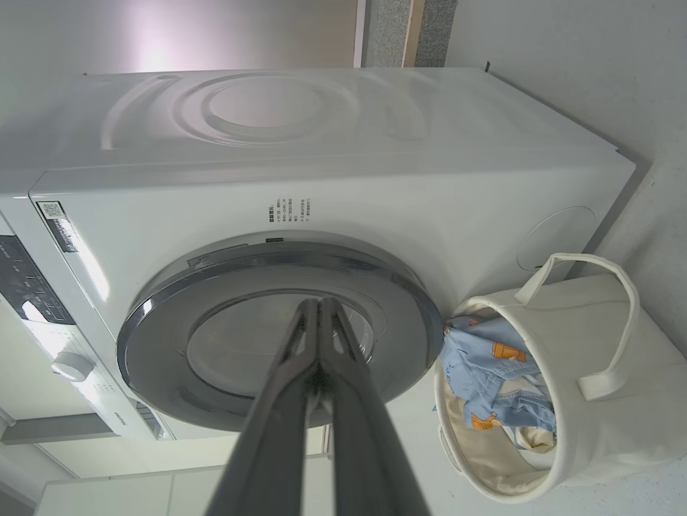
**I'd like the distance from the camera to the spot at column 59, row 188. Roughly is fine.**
34 centimetres

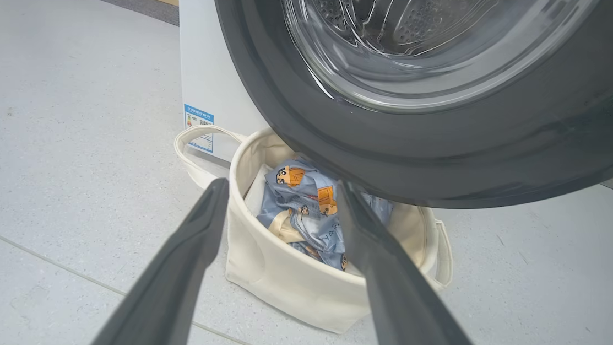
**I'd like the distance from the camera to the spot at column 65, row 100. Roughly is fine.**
69 centimetres

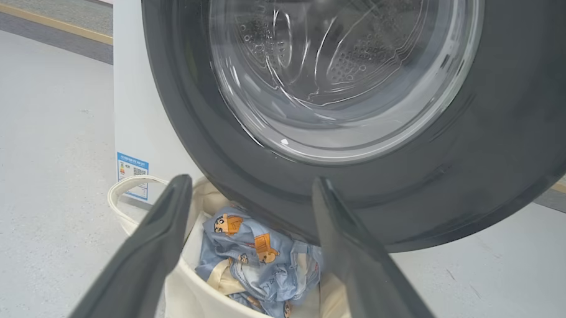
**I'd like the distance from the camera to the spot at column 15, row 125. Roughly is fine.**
81 centimetres

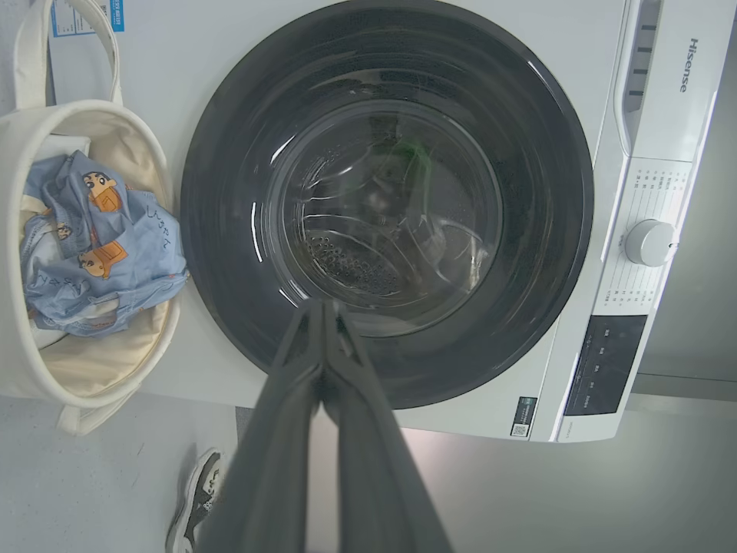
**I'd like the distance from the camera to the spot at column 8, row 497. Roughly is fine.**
48 centimetres

